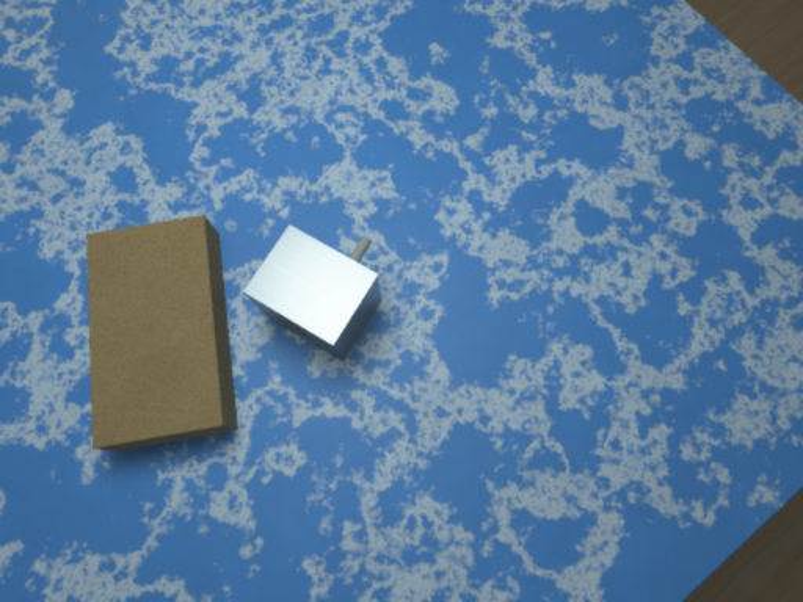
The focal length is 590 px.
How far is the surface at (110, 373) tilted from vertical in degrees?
90
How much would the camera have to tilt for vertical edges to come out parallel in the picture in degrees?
74
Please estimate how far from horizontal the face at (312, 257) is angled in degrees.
0
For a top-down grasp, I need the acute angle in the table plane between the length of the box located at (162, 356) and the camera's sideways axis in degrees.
80
